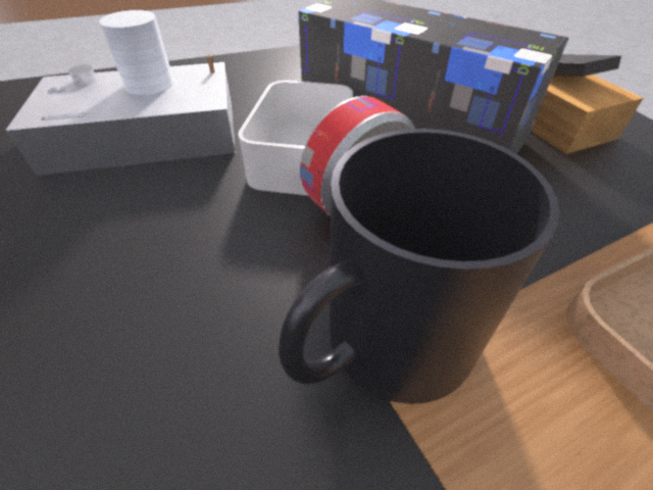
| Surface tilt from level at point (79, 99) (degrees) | 0 |
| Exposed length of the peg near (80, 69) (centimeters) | 1.1 |
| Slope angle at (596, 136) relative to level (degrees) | 90 |
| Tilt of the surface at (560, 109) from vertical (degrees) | 0 |
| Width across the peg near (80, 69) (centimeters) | 2.1 |
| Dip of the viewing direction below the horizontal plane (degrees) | 46 |
